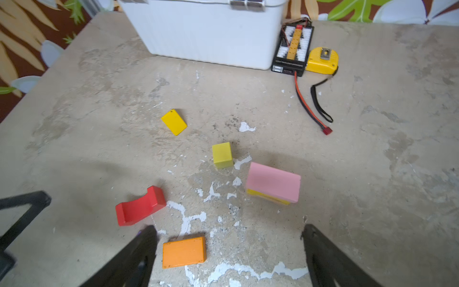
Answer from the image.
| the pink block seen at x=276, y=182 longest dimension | 6.0 cm |
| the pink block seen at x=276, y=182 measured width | 3.0 cm |
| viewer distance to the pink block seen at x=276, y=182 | 18.9 cm |
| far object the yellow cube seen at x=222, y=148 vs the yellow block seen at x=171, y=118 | the yellow block |
